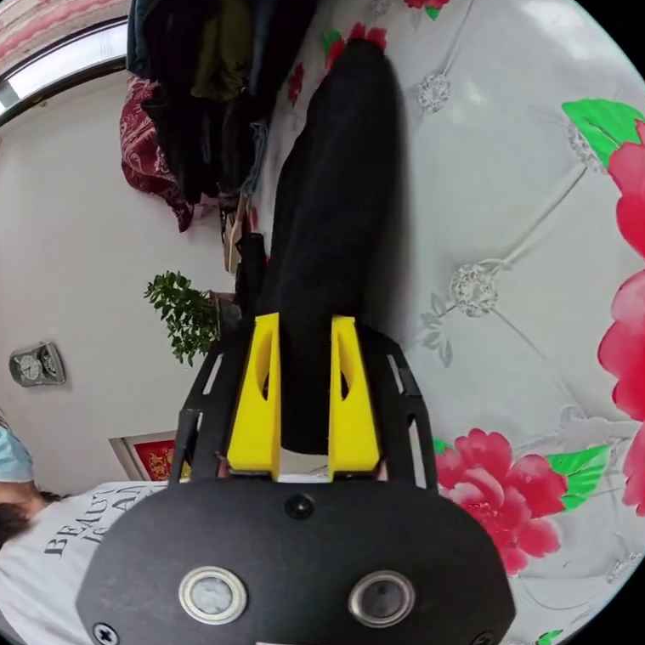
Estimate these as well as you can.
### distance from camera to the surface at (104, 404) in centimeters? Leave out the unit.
95.2

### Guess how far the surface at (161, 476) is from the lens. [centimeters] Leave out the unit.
125.8

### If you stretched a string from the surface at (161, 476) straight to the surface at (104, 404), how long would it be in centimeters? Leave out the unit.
72.4

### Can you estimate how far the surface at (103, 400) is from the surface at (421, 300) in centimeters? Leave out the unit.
159.7

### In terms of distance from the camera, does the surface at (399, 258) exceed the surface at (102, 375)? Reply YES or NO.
NO.

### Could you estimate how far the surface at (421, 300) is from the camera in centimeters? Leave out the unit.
15.6

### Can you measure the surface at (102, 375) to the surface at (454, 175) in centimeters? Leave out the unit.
156.0

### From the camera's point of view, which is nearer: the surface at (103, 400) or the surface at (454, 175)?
surface at (454, 175)

